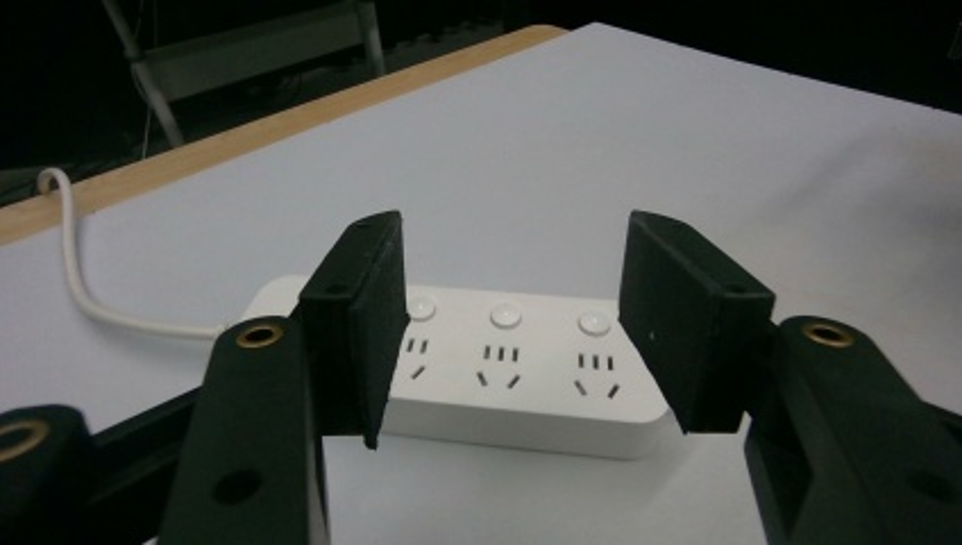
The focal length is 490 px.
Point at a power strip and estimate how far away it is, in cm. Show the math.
Pixel: (522, 375)
Edge pixels: (522, 448), (537, 297)
Apparent size = √((537 − 522)² + (448 − 297)²) = 152 px
Real size ≈ 7.2 cm
Distance = focal length × real size ÷ apparent size = 490 × 7.2 ÷ 152 = 23.2 cm
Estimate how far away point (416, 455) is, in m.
0.221
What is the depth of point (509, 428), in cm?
21.2
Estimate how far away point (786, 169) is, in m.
0.386
